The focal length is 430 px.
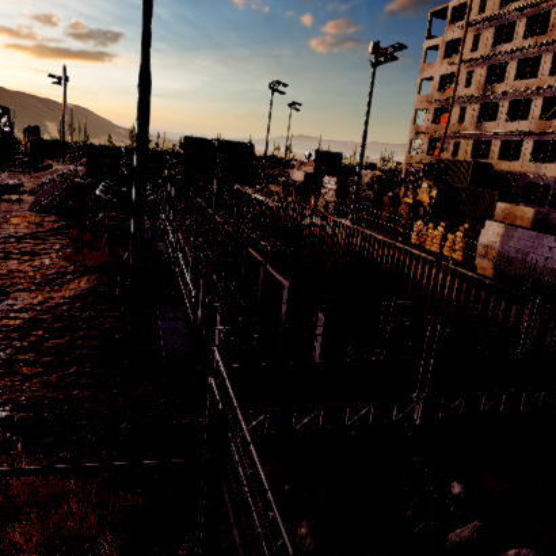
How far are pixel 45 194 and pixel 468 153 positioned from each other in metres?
44.6

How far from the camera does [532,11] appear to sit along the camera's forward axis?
41559mm

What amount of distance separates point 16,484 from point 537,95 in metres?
50.2

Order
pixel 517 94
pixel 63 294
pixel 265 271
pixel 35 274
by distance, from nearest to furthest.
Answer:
pixel 63 294, pixel 35 274, pixel 265 271, pixel 517 94

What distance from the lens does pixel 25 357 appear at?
8042 millimetres

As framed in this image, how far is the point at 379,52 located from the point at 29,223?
22085 millimetres

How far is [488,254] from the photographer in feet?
59.4

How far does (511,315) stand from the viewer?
16.3 metres

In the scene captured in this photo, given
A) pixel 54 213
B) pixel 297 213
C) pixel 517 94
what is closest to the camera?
pixel 54 213

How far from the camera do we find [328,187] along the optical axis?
3241 centimetres

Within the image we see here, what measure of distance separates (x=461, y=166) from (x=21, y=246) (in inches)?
1630

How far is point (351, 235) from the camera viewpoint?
89.7ft

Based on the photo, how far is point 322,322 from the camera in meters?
21.1

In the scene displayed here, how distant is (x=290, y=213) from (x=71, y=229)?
22935 mm

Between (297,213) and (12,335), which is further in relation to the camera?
(297,213)

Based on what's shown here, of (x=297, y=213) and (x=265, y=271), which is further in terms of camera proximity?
(x=297, y=213)

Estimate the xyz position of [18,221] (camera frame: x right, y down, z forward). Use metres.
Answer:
(-11.31, -2.57, 18.25)

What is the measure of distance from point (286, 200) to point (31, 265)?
89.6ft

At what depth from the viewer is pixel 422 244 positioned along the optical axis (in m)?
22.7

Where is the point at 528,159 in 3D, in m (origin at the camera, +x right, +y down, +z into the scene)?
(24.52, -12.02, 42.78)

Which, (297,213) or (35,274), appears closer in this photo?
(35,274)

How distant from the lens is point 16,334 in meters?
8.83

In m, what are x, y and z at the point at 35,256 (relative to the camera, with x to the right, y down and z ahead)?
(-8.16, -0.81, 14.26)
